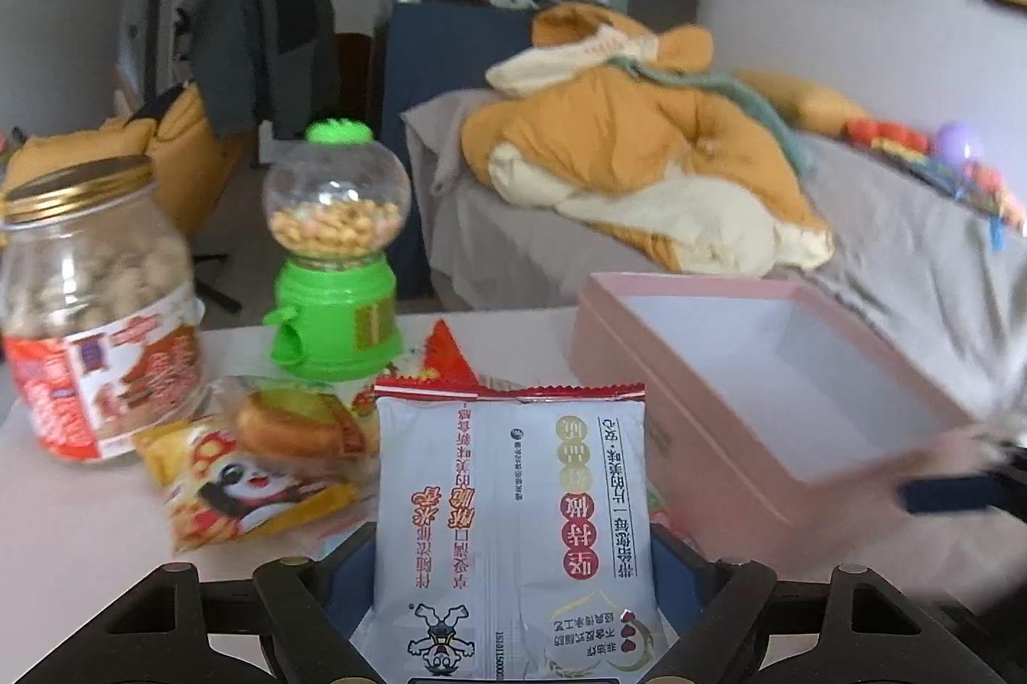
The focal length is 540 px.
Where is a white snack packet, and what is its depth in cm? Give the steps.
Position in the image: (513, 534)
Endpoints: (376, 541), (650, 539)
Size in pixels = sqrt((650 - 376)^2 + (541 - 539)^2) = 274 px
True size: about 6.8 cm
Depth = focal length * true size / size in pixels = 540 * 6.8 / 274 = 13.4 cm
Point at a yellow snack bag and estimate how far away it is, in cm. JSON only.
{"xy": [243, 491], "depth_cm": 19.2}
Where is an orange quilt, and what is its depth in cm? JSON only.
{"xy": [651, 175], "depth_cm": 83.6}
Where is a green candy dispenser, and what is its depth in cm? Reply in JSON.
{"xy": [333, 261], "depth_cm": 28.2}
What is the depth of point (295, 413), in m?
0.216
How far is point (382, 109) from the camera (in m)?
1.258
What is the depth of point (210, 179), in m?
1.129
